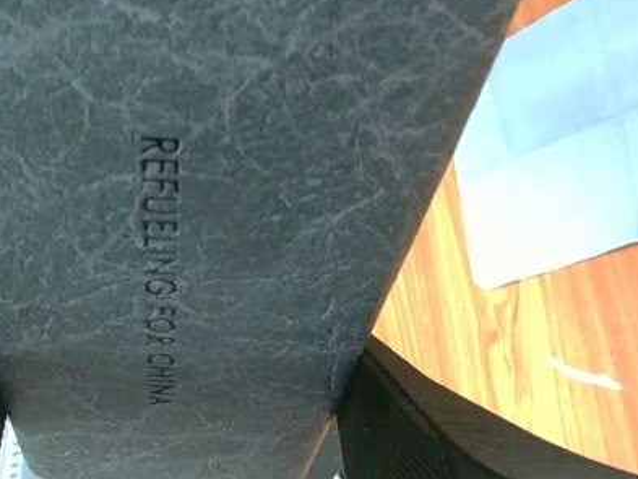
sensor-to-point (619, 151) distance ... 33.6 centimeters
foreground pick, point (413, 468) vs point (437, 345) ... point (413, 468)
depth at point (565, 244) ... 34.0 centimeters
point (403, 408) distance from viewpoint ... 10.2 centimeters
